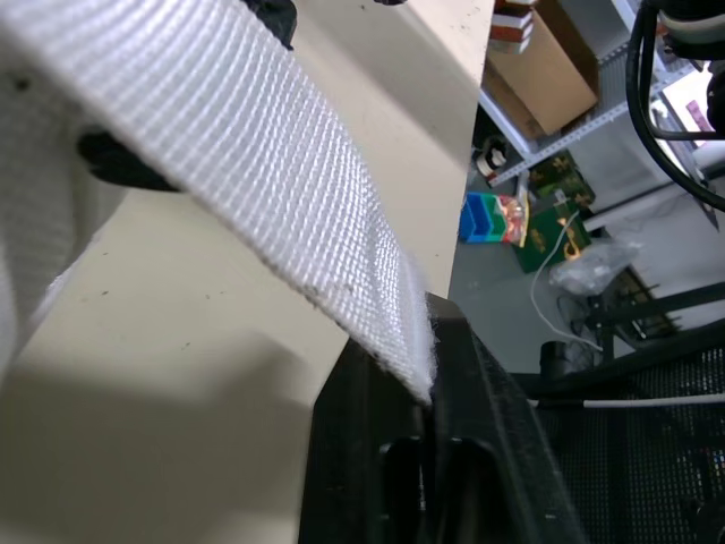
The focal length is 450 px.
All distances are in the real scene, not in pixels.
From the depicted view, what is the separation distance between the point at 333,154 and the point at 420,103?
15.1cm

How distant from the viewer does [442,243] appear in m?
0.176

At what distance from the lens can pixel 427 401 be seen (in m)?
0.063

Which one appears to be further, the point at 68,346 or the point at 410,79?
the point at 410,79

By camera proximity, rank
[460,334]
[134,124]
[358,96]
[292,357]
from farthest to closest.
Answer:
[358,96] → [292,357] → [460,334] → [134,124]

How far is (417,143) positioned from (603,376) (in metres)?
0.413

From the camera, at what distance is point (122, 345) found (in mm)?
85

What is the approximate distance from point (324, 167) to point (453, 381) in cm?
3.6

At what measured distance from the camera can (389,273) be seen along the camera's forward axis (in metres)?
0.070

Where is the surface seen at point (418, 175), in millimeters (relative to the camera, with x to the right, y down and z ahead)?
(22, -39, 181)

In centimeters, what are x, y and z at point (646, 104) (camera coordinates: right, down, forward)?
(13.4, -8.0, 21.1)

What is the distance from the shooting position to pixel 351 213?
0.065 metres

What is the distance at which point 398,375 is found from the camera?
2.52 inches

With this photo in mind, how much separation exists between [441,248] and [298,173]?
0.120m

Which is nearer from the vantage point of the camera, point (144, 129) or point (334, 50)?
point (144, 129)

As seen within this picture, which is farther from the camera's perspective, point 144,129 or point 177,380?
point 177,380

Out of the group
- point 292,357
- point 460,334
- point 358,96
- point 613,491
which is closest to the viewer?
point 460,334

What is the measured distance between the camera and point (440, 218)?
181 millimetres

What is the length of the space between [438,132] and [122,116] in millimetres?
175

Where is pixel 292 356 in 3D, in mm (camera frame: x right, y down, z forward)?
(-18, 21, 111)

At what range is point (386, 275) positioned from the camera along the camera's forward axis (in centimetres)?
6.9

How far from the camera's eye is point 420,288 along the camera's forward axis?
8.4 centimetres
